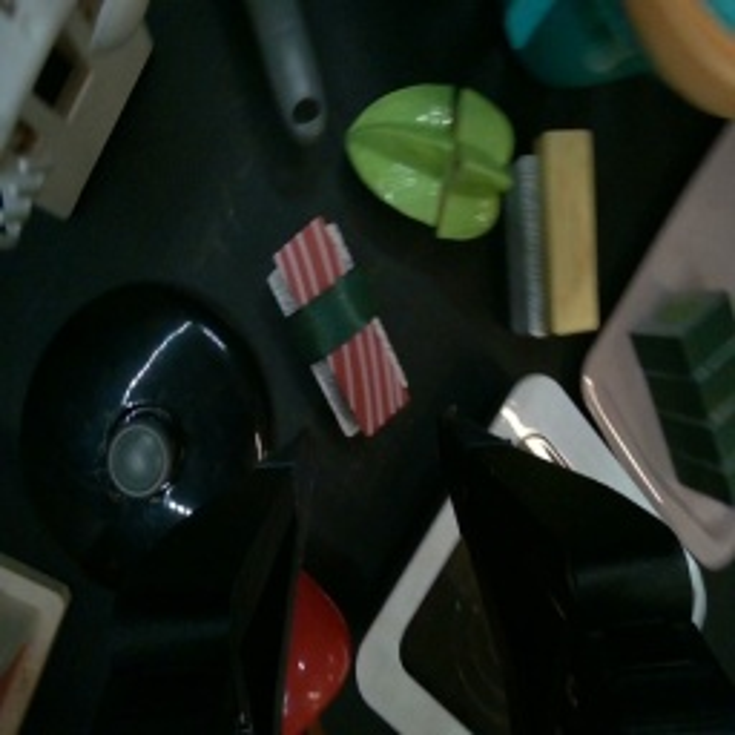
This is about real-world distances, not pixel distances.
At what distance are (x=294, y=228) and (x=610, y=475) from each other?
0.211 meters

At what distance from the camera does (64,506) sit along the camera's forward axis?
22.4 centimetres

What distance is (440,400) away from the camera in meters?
0.262

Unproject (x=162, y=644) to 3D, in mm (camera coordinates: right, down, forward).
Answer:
(-32, 32, 69)

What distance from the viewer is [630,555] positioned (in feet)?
0.238

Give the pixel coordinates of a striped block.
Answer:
(343, 325)

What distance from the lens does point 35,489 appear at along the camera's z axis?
0.726 feet

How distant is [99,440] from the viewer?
224mm

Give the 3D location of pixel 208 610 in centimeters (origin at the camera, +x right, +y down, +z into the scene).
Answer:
(-2.5, 2.8, 7.0)

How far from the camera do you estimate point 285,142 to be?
23.5 centimetres

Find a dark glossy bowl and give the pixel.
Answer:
(130, 417)

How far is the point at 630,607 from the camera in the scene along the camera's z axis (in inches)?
2.81

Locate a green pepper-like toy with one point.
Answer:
(437, 150)

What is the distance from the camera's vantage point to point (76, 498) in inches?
8.82
